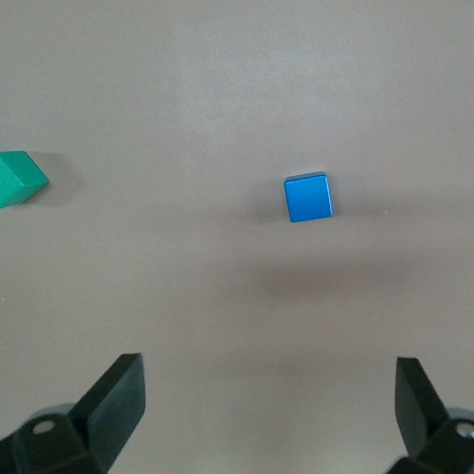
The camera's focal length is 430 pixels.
Question: If this photo were flipped top-to-bottom, which side of the blue cube located at 307,192 would the green cube located at 9,177 be on: right or left?
a: right
b: left
Answer: b

Question: A curtain drawn across the picture starting from the right side would cover which first, the blue cube located at 307,192 or the green cube located at 9,177?
a: the blue cube
b: the green cube
Answer: a

